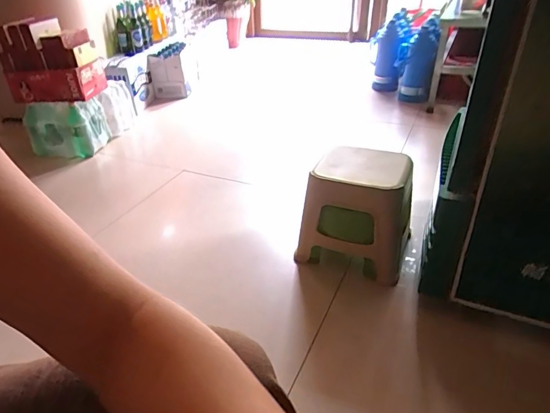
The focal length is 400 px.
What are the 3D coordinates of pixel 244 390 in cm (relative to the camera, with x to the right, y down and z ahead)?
(-1.8, 10.6, 23.0)

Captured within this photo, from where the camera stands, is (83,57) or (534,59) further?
(83,57)

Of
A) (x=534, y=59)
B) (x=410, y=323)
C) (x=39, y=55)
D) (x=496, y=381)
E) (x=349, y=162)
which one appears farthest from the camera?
(x=39, y=55)

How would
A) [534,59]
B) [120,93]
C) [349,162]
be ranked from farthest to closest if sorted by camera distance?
[120,93] > [349,162] > [534,59]

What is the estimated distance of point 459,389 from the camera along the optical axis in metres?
0.92

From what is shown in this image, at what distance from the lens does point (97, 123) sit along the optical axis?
2012mm

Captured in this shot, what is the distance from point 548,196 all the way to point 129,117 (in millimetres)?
2072

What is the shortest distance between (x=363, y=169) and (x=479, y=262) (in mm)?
351

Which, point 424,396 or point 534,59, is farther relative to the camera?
point 424,396

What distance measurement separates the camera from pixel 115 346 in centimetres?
23.4

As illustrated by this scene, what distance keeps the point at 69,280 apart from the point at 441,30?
2.17m

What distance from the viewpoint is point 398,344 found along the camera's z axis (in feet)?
3.37

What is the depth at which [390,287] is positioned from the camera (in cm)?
104.4

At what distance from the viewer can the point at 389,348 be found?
3.409 ft

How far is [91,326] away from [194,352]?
6.4 centimetres

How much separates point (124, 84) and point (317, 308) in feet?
5.80

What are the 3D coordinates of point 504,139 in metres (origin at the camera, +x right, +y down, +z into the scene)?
(0.431, -0.126, 0.788)

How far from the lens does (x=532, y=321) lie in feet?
2.81

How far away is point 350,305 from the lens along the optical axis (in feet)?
3.62

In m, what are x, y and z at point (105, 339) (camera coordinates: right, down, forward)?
(-0.102, 0.079, 0.232)

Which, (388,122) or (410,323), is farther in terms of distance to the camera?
(388,122)

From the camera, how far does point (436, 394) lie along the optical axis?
954 millimetres

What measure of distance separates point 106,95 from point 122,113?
0.14m
